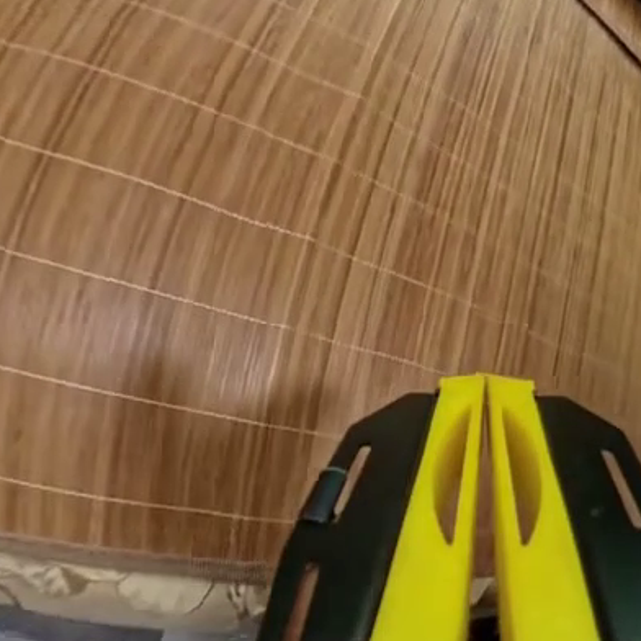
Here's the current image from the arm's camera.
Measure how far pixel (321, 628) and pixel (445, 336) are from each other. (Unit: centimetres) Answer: Around 32.9cm.
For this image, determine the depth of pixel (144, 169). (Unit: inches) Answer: Around 11.8in.
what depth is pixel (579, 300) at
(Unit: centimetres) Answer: Around 43.5cm.
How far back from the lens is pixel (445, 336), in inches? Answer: Around 14.7in.
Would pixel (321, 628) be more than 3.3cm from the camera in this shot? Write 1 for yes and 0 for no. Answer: 1
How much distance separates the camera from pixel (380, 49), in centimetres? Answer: Around 36.4cm.
